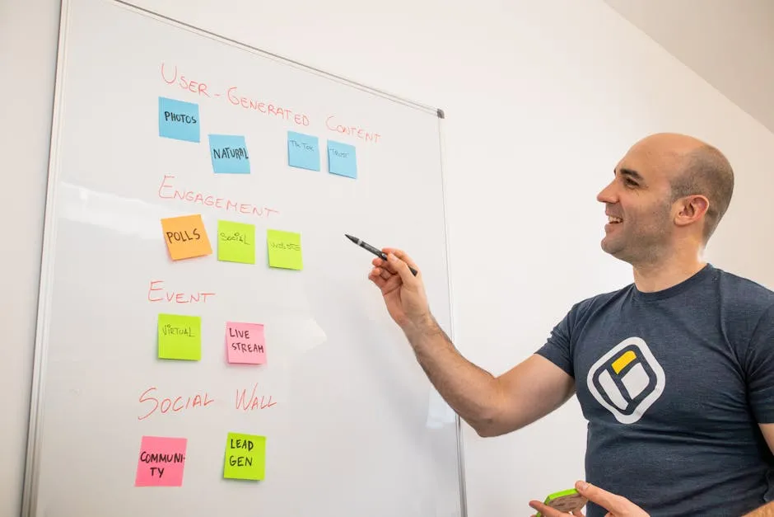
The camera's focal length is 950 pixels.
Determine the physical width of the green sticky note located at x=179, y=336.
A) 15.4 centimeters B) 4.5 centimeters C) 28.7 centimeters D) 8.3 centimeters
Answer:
D) 8.3 centimeters
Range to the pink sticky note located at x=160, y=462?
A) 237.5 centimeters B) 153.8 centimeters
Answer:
B) 153.8 centimeters
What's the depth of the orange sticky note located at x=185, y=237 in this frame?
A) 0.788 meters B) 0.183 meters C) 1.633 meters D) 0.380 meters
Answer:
C) 1.633 meters
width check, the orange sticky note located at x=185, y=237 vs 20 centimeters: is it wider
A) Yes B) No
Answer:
B) No
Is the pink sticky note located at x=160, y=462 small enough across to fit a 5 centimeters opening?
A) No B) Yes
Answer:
A) No
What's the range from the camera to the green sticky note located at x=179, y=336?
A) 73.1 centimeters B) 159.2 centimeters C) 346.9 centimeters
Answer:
B) 159.2 centimeters
